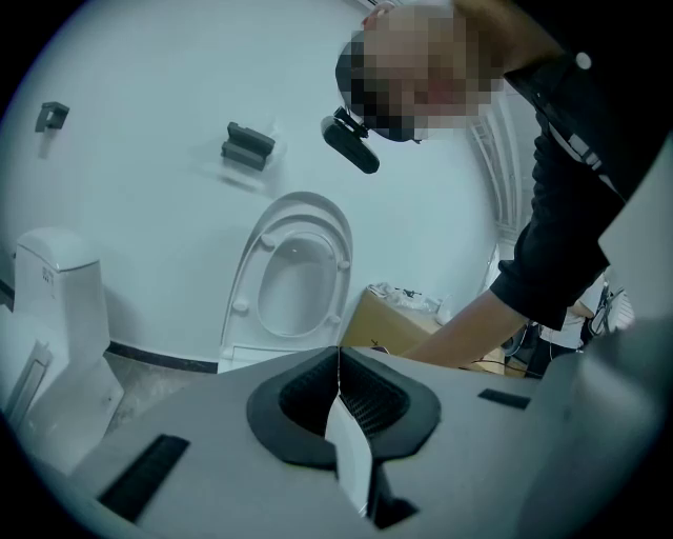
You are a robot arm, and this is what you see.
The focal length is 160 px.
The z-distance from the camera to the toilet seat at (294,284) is 0.544 m.
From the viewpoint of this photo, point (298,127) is 0.563 m away.
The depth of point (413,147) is 0.853 m.
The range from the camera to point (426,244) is 1.253 m.
